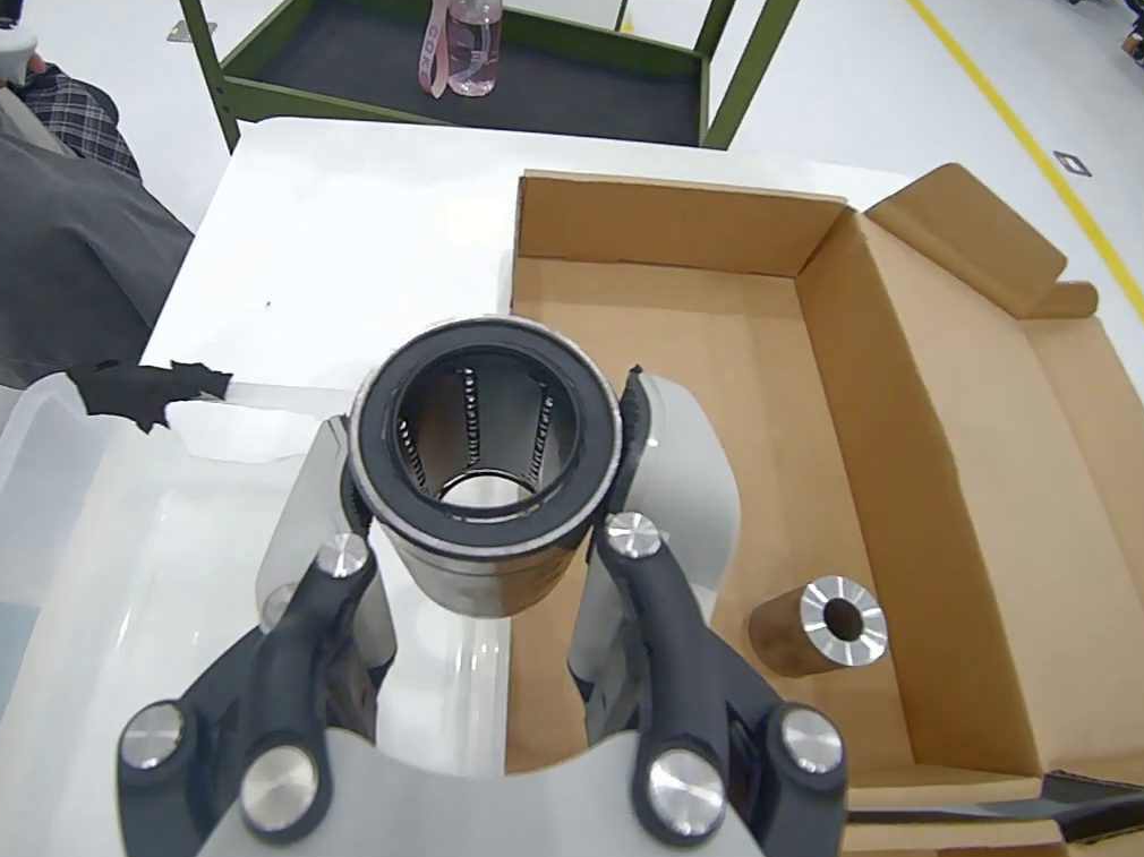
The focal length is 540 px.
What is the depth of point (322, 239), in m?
0.384
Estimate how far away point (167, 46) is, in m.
1.399
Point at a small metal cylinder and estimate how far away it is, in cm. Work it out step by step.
Pixel: (829, 624)
Edge pixels: (750, 637), (882, 614)
Apparent size = √((882 − 750)² + (637 − 614)²) = 134 px
Physical size ≈ 6.0 cm
Depth = focal length × physical size ÷ apparent size = 540 × 6.0 ÷ 134 = 24.2 cm
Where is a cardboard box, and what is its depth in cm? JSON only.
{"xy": [930, 420], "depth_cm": 26.2}
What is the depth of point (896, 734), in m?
0.247
